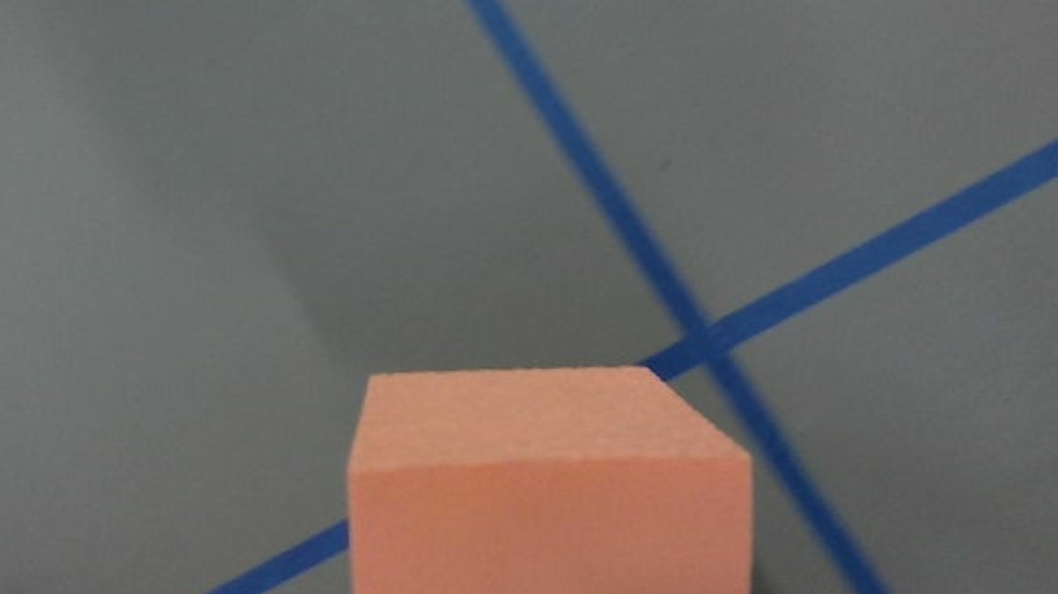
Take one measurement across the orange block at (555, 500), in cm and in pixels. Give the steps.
Real span ≈ 6.6 cm
Opposite edges: (351, 500), (751, 500)
Span in pixels = 751 - 351 = 400 px
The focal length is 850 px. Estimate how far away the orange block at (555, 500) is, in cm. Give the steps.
Distance from the camera = focal length * real span / span in pixels = 850 * 6.6 / 400 = 14.0 cm
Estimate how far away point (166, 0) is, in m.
0.30
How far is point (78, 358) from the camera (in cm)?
31.6
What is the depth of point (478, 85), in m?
0.29
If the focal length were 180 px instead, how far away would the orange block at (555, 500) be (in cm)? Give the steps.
Distance from the camera = focal length * real span / span in pixels = 180 * 6.6 / 400 = 3.0 cm
